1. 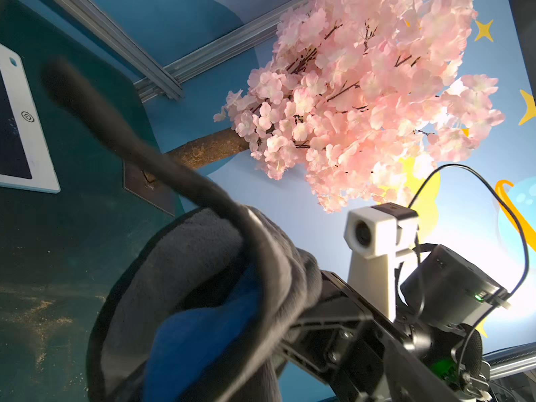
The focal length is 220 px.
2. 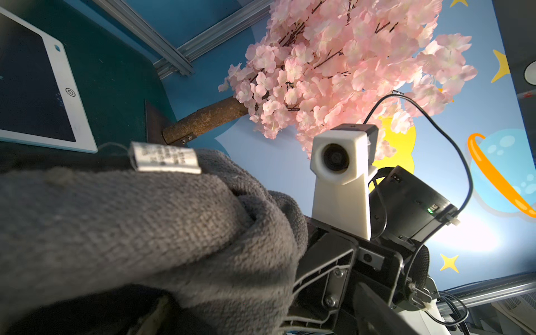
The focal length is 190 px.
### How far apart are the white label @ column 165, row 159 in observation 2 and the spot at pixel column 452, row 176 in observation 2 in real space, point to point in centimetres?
I'd say 76.0 cm.

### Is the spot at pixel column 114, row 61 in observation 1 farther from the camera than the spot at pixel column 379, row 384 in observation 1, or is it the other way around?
The spot at pixel column 114, row 61 in observation 1 is deeper.

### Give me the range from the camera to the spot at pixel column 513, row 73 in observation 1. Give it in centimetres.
It's about 52.9 cm away.

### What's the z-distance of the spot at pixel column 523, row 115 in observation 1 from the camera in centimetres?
Around 52.9 cm.

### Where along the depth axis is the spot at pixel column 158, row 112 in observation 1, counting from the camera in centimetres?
Around 61.4 cm.

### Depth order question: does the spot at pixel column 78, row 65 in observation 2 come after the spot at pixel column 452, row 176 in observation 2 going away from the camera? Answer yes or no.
No

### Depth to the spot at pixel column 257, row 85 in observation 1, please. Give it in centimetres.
The depth is 39.2 cm.

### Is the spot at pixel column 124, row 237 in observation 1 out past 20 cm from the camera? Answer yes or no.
Yes

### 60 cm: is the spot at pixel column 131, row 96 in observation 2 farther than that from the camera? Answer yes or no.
No

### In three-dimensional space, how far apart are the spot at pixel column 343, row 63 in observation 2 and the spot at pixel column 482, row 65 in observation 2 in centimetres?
That's roughly 46.6 cm.

